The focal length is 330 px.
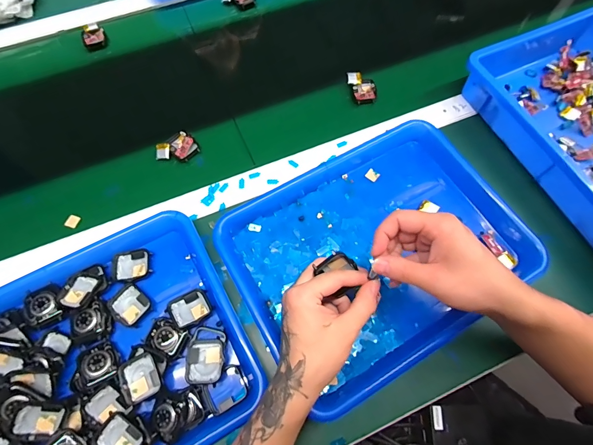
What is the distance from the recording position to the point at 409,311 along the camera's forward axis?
0.379 metres

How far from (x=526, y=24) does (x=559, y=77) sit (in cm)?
85.6

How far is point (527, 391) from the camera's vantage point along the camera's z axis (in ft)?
1.863

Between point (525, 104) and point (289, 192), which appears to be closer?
point (289, 192)

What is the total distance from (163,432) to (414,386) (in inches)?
10.71

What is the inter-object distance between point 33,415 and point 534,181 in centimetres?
64.3

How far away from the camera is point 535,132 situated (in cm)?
40.4

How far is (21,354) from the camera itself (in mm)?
337

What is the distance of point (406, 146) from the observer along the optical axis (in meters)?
0.462

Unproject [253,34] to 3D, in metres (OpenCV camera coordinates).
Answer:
(-0.113, -0.488, 0.855)

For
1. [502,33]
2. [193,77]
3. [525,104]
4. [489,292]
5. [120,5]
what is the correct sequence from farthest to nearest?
[502,33] → [193,77] → [120,5] → [525,104] → [489,292]

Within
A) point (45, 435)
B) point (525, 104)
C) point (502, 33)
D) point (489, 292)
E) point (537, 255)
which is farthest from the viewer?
point (502, 33)

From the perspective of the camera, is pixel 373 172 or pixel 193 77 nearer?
pixel 373 172

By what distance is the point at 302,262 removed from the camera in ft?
1.304

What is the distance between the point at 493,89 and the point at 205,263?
433 millimetres

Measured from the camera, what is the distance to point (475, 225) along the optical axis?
418mm

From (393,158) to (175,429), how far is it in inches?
16.05

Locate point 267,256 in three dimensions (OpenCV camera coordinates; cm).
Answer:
(-3.5, 4.1, 40.0)

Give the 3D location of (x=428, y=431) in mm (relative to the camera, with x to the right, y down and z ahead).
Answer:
(163, 258, 406)

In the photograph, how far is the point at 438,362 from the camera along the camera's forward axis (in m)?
0.387

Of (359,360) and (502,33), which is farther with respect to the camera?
(502,33)

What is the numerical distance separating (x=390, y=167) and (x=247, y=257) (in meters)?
0.228

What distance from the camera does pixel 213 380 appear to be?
0.336 metres
